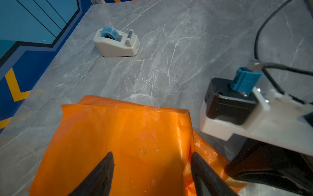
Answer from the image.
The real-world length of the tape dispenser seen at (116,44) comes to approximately 4.8in.
